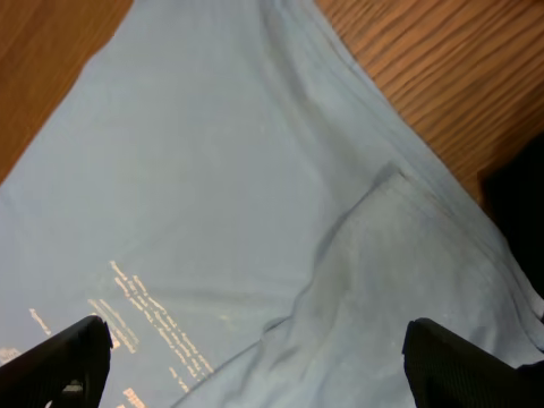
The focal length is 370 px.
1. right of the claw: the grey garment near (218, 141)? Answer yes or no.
no
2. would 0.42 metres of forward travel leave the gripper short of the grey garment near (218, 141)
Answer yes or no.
no
